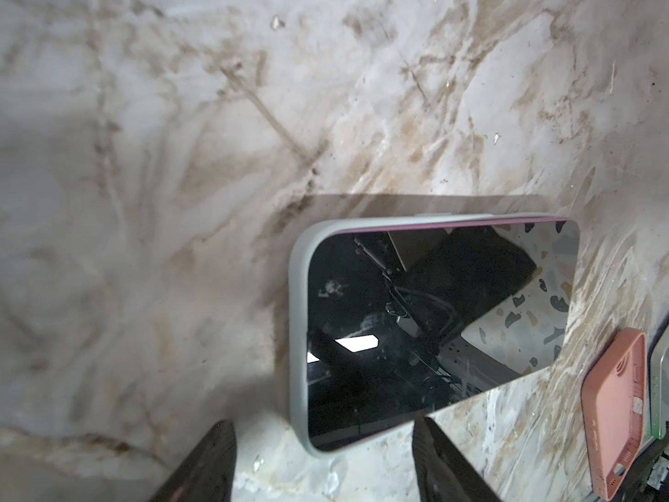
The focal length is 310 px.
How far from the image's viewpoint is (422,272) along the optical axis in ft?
0.36

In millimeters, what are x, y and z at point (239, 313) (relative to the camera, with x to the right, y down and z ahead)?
(-29, 18, 90)

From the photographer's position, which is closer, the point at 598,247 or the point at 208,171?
the point at 208,171

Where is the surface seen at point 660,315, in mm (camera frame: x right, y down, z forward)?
(312, 58, 306)

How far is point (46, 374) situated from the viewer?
6.9 cm

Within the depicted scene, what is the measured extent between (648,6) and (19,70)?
11.80 inches

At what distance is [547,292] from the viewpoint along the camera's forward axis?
0.16 meters

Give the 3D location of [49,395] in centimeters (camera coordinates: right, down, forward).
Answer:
(-6.8, 3.2, 6.9)

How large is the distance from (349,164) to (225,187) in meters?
0.04

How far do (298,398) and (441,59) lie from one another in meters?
0.12

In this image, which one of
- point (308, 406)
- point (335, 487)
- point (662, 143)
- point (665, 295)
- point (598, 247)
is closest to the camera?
point (308, 406)

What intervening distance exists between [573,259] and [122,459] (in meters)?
0.21

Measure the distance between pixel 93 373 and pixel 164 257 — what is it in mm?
31

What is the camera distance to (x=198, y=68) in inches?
3.05

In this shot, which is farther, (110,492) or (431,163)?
(431,163)

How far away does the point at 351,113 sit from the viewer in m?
0.10

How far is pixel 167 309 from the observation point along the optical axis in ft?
0.26

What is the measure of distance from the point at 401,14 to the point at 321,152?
2.07 inches

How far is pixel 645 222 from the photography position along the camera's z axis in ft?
0.81

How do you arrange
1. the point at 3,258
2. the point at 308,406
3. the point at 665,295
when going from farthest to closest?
the point at 665,295 → the point at 308,406 → the point at 3,258

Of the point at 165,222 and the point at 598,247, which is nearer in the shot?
the point at 165,222

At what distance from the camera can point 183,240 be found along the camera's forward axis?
80mm

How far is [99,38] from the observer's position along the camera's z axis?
67 mm
